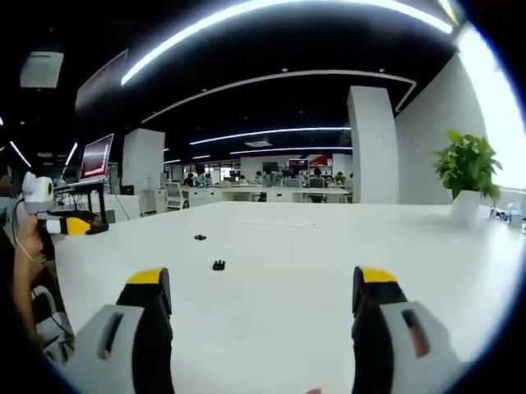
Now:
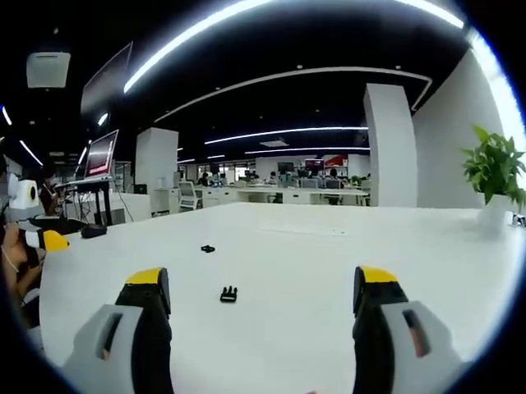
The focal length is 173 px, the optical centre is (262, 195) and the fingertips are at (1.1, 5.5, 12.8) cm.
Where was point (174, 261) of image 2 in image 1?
[172, 256]
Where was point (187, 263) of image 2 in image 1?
[184, 255]
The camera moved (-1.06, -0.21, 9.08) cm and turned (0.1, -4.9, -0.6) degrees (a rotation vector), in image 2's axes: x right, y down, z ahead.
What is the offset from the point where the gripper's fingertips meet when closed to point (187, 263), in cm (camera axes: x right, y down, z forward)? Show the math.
Match in image 1: (184, 255)
Lens distortion: too large to triangulate
Depth by eye ≈ 28.8 cm
Right of the camera ≈ -14.1 cm
Down from the camera ≈ 12.8 cm
From the fingertips = (right, down, depth) - fingertips = (-14.1, 12.8, 28.8) - (1.1, 5.5, 12.8) = (-15.2, 7.3, 16.0) cm
Between the fingers? no
